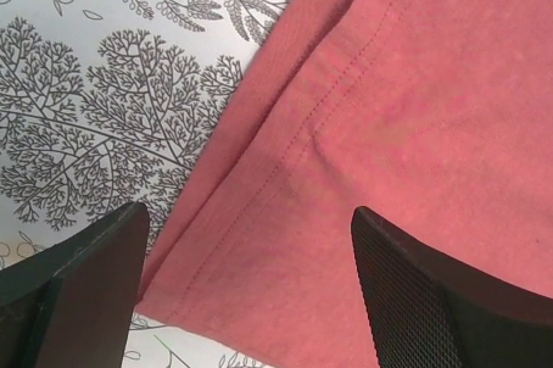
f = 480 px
[request] Teleop check — nudging the hand 8cm forward, would it still be short of the rose-red cloth located at (463, 96)? Yes or no?
[reply] no
[request] how far sideways is the rose-red cloth located at (463, 96) from the tool tip
[reply] right by 8.4cm
